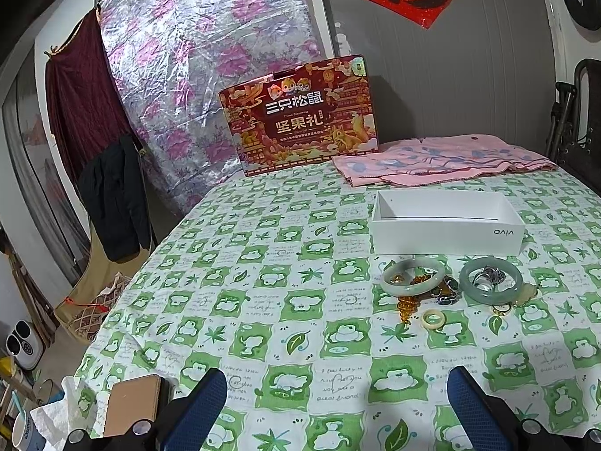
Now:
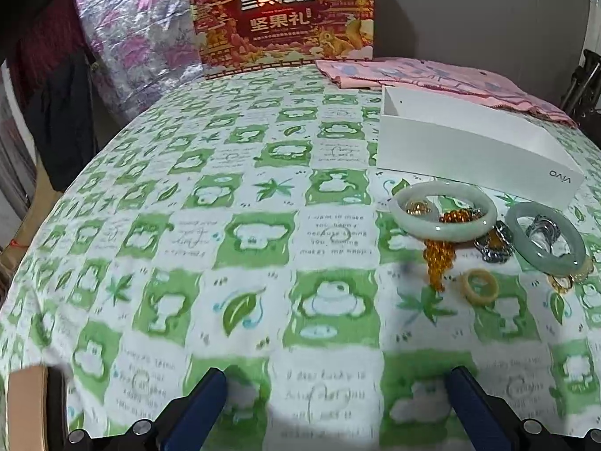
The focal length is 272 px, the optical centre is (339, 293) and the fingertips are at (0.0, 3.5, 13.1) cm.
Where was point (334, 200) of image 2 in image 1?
[348, 280]
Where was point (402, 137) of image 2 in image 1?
[391, 234]
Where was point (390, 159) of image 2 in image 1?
[384, 248]
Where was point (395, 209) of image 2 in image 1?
[382, 282]
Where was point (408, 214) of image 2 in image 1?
[389, 284]
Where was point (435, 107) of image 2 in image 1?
[419, 200]
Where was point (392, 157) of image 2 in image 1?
[385, 246]
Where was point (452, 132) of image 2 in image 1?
[426, 223]
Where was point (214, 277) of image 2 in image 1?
[280, 326]
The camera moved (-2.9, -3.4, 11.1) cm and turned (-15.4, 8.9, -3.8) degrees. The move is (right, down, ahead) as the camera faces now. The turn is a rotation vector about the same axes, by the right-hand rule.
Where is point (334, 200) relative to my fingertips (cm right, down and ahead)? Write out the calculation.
Match in image 1: (348, 280)
Lens distortion: small
With the camera's turn undone = (348, 280) rotated by (15.4, -8.9, 3.8) degrees = (308, 203)
Parallax in x = 308 - 334 = -26 px
Pixels from centre = 308 - 339 = -31 px
Depth = (focal length × move right - pixels from centre × move ahead) / parallax = (272 × (-2.9) - (-31) × 11.1) / (-26) = (-788.8 - (-344.1)) / (-26) = -444.7 / (-26) = 17.1 cm
Right of the camera ≈ -0.3 cm
Down from the camera ≈ -6.1 cm
From the fingertips = (right, down, depth) - fingertips = (-0.3, -6.1, 17.1) - (0.0, 3.5, 13.1) = (-0.3, -9.6, 4.0) cm
Between the fingers? no
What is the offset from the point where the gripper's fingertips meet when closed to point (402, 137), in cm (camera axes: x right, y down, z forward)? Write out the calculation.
Match in image 1: (391, 234)
Lens distortion: too large to triangulate
Depth by eye ≈ 16.1 cm
Right of the camera ≈ 4.3 cm
Down from the camera ≈ -10.7 cm
From the fingertips = (right, down, depth) - fingertips = (4.3, -10.7, 16.1) - (0.0, 3.5, 13.1) = (4.3, -14.2, 3.0) cm
Between the fingers? no
